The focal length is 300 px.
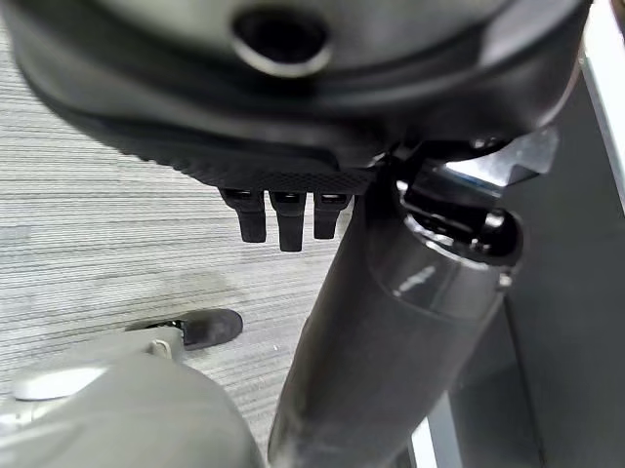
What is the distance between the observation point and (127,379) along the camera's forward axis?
0.735 feet

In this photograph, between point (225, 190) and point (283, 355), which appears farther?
point (283, 355)

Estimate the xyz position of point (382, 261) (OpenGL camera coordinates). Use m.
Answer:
(0.012, -0.004, -0.066)

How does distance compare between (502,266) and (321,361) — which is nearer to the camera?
(502,266)

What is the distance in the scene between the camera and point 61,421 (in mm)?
184

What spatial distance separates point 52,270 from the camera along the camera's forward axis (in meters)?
0.499

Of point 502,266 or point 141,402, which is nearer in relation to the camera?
point 502,266

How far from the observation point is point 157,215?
1.884ft

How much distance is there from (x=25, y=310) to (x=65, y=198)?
7.71 inches

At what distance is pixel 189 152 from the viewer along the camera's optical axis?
0.061 metres

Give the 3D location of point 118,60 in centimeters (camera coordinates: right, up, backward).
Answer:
(-3.1, 2.8, -4.4)

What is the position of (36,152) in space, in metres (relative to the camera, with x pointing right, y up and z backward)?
(-0.503, 0.162, -0.511)

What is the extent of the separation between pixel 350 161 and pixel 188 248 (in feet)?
1.945

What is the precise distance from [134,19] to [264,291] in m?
0.619

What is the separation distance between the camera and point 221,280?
0.603 m

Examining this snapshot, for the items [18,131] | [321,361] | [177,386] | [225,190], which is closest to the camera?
[321,361]

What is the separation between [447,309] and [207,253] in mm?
599

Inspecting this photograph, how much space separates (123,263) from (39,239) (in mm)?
130

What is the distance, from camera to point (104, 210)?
54.2 cm

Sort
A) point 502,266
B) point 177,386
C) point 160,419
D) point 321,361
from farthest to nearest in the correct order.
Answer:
point 177,386, point 160,419, point 321,361, point 502,266

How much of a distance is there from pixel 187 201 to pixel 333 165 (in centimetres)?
60.7

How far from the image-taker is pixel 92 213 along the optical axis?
533 millimetres

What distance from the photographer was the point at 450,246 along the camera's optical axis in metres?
0.062
